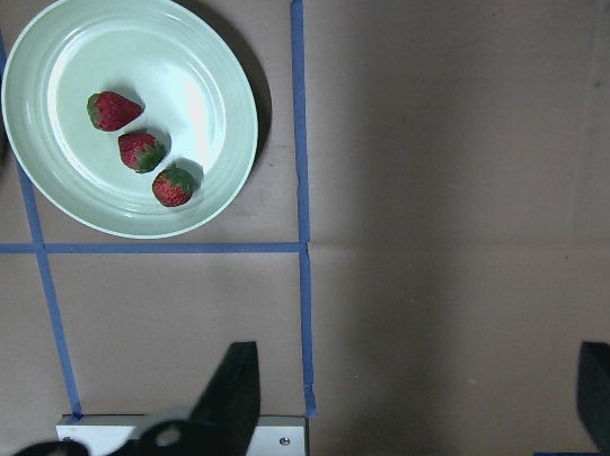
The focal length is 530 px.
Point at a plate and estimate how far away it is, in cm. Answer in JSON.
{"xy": [148, 41], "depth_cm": 40.6}
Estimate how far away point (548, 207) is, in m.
0.47
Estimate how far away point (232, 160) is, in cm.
43.2
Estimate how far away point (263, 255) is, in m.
0.48
